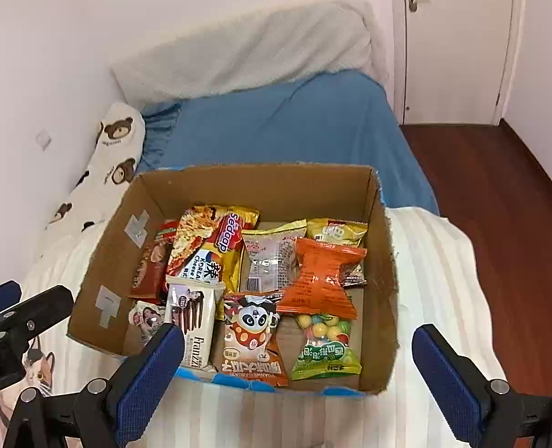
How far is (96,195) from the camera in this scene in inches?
42.63

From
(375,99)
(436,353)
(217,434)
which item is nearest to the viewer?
(436,353)

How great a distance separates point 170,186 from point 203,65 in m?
1.373

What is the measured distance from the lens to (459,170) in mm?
1414

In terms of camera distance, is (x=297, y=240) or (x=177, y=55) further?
(x=177, y=55)

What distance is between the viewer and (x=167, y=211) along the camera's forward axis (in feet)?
1.432

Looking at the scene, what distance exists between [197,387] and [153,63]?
5.684 ft

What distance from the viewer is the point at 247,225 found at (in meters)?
0.394

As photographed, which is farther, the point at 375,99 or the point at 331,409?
the point at 375,99

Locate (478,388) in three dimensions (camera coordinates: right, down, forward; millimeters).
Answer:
(59, 47, 55)

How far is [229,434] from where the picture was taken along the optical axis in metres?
0.252

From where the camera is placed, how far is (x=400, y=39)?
4.231ft

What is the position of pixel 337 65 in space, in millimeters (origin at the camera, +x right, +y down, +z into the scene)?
(332, -913, 1392)

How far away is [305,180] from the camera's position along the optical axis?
1.147 ft

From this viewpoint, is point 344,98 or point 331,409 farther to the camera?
point 344,98

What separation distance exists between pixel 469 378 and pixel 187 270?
1.083 ft

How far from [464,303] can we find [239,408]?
315 millimetres

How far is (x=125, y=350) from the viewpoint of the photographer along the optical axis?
1.064 feet

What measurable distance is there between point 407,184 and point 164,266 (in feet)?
2.473

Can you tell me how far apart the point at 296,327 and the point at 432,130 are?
1891 millimetres

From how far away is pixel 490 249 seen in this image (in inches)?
42.41

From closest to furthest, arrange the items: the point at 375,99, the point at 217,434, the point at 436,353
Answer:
the point at 436,353 → the point at 217,434 → the point at 375,99

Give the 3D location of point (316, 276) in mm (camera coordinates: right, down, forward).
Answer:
(42, 55, 289)
